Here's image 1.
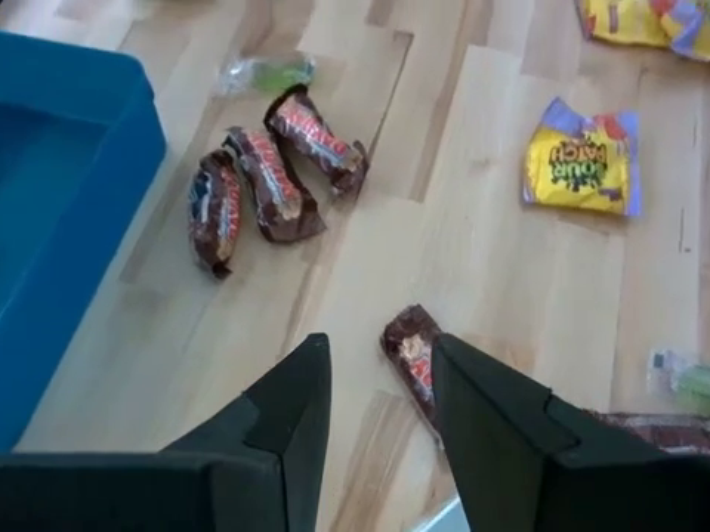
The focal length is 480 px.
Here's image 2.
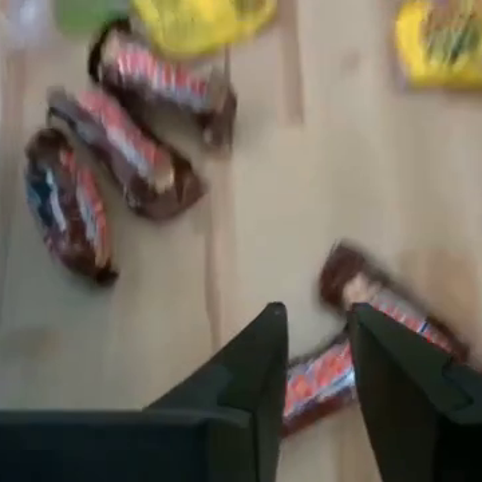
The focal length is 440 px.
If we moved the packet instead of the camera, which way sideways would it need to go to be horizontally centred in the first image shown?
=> left
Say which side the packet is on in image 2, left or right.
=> left
